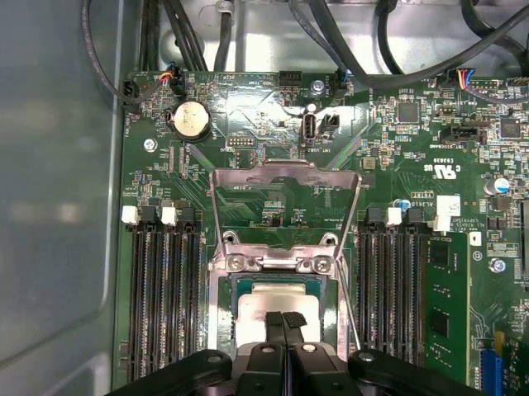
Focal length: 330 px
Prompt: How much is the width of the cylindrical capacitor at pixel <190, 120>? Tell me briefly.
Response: The cylindrical capacitor at pixel <190, 120> measures 0.021 metres across.

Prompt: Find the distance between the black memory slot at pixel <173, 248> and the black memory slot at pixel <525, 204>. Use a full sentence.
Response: As the crow flies, the black memory slot at pixel <173, 248> to the black memory slot at pixel <525, 204> is 0.196 metres.

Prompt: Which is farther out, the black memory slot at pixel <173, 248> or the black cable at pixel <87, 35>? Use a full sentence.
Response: Between the black memory slot at pixel <173, 248> and the black cable at pixel <87, 35>, the more distant from the lens is the black memory slot.

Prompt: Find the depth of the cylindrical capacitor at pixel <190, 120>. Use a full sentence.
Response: Along the camera's viewing axis, the cylindrical capacitor at pixel <190, 120> is 0.181 metres out.

